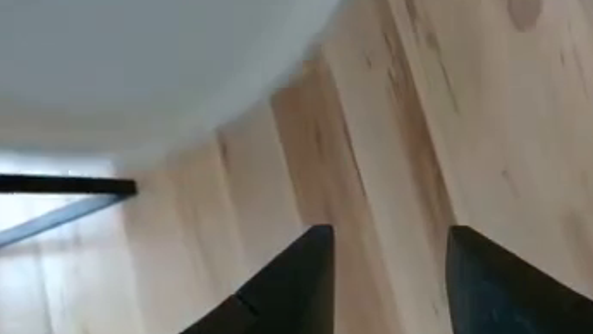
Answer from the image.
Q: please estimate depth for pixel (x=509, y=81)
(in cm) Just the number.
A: 27.1
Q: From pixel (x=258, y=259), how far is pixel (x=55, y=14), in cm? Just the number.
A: 19.7
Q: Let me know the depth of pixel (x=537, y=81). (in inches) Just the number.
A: 10.4
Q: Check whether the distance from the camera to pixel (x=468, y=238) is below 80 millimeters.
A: Nope.
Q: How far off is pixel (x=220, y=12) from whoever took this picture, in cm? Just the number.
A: 18.1
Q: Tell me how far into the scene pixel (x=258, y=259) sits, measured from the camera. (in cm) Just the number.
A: 34.1
